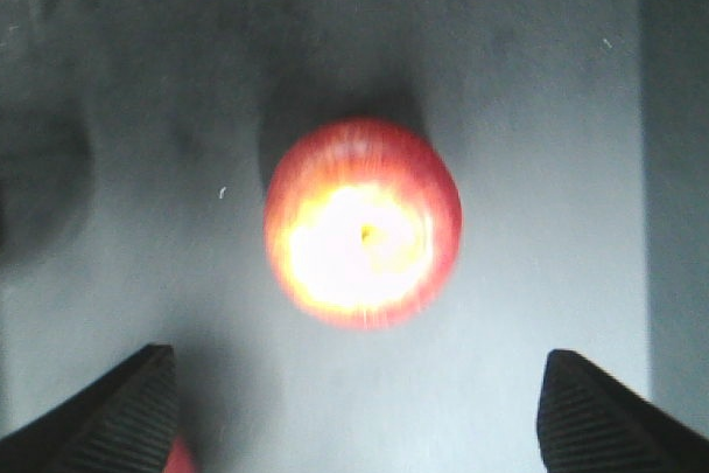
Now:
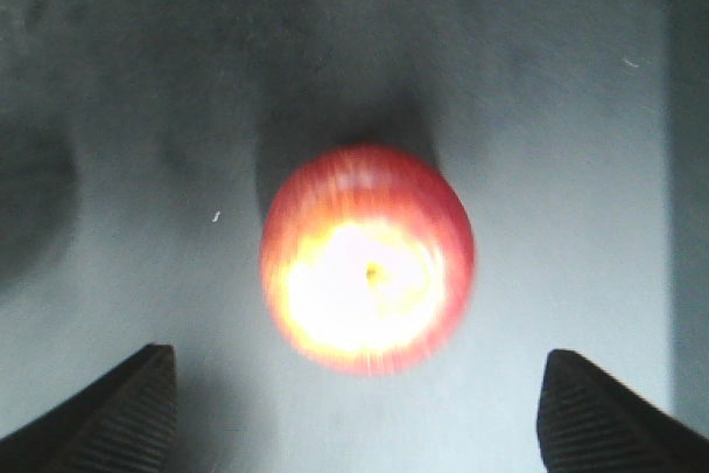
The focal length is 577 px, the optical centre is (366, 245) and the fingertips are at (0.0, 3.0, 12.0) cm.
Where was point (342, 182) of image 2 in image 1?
[338, 150]
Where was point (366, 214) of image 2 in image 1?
[361, 178]
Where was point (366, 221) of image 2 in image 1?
[361, 185]
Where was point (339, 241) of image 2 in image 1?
[336, 204]
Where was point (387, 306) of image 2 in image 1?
[381, 264]
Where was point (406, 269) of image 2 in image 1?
[398, 229]
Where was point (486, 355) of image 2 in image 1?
[476, 319]
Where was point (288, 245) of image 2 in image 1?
[289, 209]
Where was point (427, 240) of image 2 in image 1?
[417, 202]
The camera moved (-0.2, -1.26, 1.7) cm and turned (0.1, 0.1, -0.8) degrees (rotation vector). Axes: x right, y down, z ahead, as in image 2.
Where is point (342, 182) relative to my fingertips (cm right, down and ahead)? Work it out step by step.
In image 1: (338, 150)
Lens distortion: small
With the camera's turn undone = (338, 150) rotated by (-0.1, -0.1, 0.8) degrees = (338, 151)
Shift in y = 151 − 182 = -31 px
Pixels from centre = 151 − 245 = -94 px
Depth = (focal length × move down − pixels from centre × move ahead) ÷ shift = (577 × (-1.26) − (-94) × 1.7) ÷ (-31) = (-727.02 − (-159.8)) ÷ (-31) = -567.22 ÷ (-31) = 18.3 cm
Right of the camera = (x − centre x) × depth ÷ focal length = (342 − 366) × 18.3 ÷ 577 = -0.8 cm
Down from the camera = (y − centre y) × depth ÷ focal length = (182 − 245) × 18.3 ÷ 577 = -2.0 cm
From the fingertips = (right, down, depth) − fingertips = (-0.8, -2.0, 18.3) − (0.0, 3.0, 12.0) = (-0.8, -5.0, 6.3) cm
Would the fingertips close on that exact spot? no
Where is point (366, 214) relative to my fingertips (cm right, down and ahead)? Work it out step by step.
In image 1: (361, 178)
Lens distortion: small
With the camera's turn undone = (361, 178) rotated by (-0.1, -0.1, 0.8) degrees = (361, 179)
Shift in y = 179 − 214 = -35 px
Pixels from centre = 179 − 245 = -66 px
Depth = (focal length × move down − pixels from centre × move ahead) ÷ shift = (577 × (-1.26) − (-66) × 1.7) ÷ (-35) = (-727.02 − (-112.2)) ÷ (-35) = -614.82 ÷ (-35) = 17.6 cm
Right of the camera = (x − centre x) × depth ÷ focal length = (366 − 366) × 17.6 ÷ 577 = 0.0 cm
Down from the camera = (y − centre y) × depth ÷ focal length = (214 − 245) × 17.6 ÷ 577 = -0.9 cm
From the fingertips = (right, down, depth) − fingertips = (0.0, -0.9, 17.6) − (0.0, 3.0, 12.0) = (0.0, -3.9, 5.6) cm
Would the fingertips close on that exact spot? no
